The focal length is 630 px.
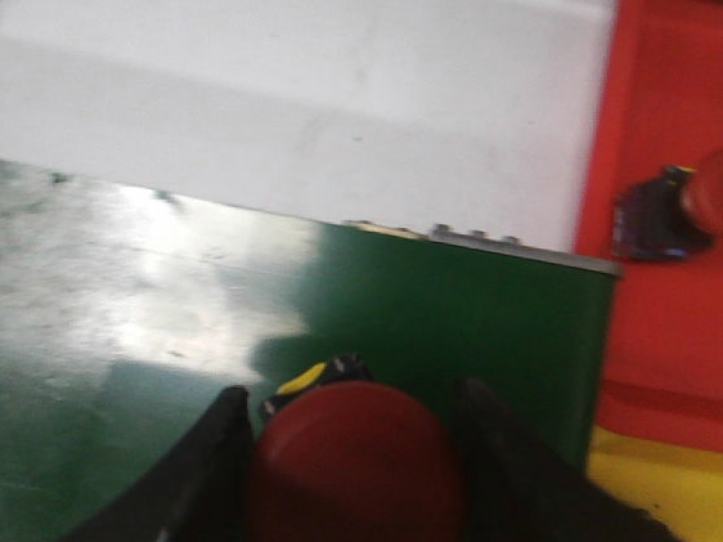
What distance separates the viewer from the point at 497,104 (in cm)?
32.7

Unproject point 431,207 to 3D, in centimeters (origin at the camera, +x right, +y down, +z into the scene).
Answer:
(3.5, -3.1, 31.6)

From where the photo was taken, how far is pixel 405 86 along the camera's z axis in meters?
0.324

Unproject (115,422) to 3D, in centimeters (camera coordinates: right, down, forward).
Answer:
(-8.6, 5.3, 22.2)

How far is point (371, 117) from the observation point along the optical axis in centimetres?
32.0

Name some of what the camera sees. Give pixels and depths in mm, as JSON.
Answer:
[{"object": "green conveyor belt", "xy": [107, 353], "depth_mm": 224}, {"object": "red button", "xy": [356, 483], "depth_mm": 100}, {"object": "red tray", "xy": [687, 314], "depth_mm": 317}]

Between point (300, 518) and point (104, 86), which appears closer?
point (300, 518)

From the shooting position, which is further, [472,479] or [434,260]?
[434,260]

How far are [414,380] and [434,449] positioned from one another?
0.130 meters

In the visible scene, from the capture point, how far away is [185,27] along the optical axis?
12.53 inches

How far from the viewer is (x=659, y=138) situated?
1.080 feet

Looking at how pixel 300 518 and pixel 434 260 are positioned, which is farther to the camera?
pixel 434 260

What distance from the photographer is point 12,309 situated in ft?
0.733

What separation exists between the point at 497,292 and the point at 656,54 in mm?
185

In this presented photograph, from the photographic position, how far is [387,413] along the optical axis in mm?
105

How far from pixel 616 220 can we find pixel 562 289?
94 mm

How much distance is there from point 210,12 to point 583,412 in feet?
0.842

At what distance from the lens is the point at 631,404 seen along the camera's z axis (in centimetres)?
28.0
